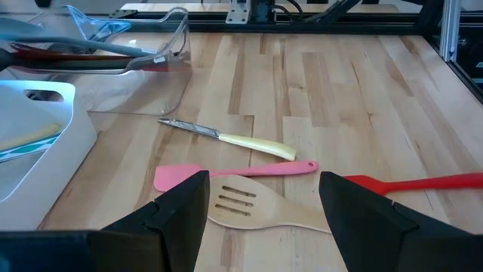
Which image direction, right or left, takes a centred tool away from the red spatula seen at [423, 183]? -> left
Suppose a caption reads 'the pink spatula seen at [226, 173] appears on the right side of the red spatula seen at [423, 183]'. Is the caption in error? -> yes
